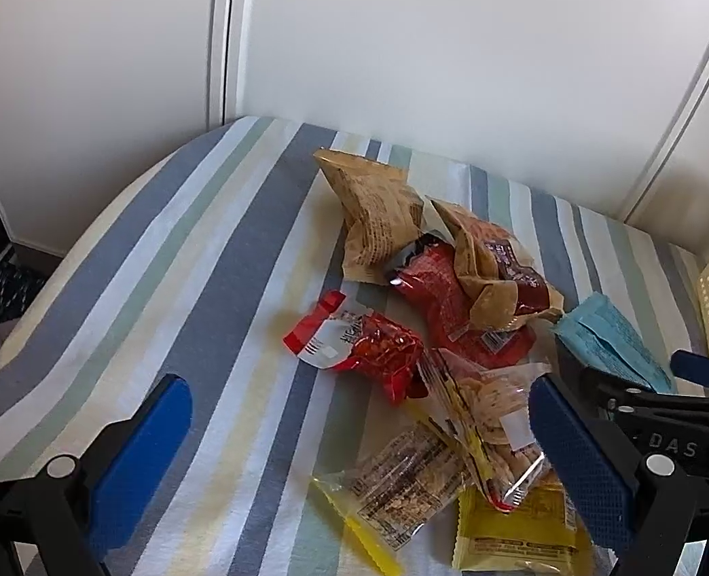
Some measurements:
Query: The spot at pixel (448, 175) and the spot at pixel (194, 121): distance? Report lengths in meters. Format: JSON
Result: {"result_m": 0.250}
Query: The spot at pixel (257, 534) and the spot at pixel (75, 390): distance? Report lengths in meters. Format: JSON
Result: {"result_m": 0.108}
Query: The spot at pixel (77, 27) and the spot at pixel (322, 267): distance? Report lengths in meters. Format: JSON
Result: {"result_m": 0.359}
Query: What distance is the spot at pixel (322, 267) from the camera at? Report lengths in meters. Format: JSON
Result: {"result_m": 0.254}
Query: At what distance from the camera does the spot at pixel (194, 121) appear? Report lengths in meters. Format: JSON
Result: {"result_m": 0.371}
